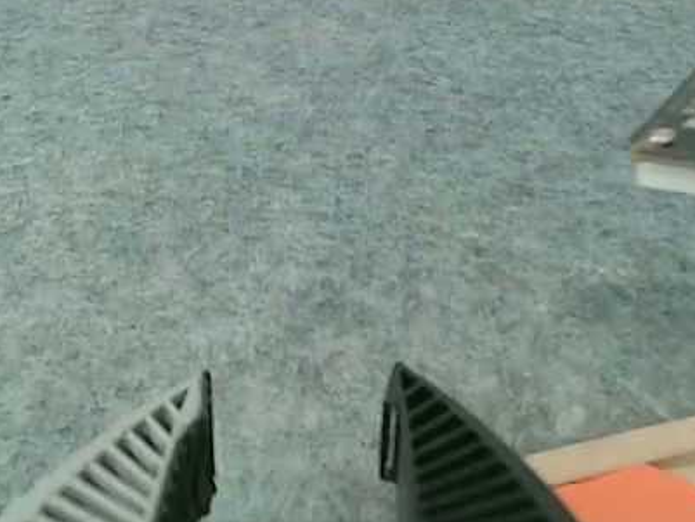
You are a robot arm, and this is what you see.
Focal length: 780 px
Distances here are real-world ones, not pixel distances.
### What distance is there between point [144, 508] and point [191, 231]?
16.8 cm

### Is point [191, 231] located more distant from the camera compared to point [111, 484]?
Yes

### How far apart are point [200, 330] and point [288, 293] in real space, point to point?
2.9 cm

### Tell me the distance from the viewpoint to point [262, 195].
26.4 cm

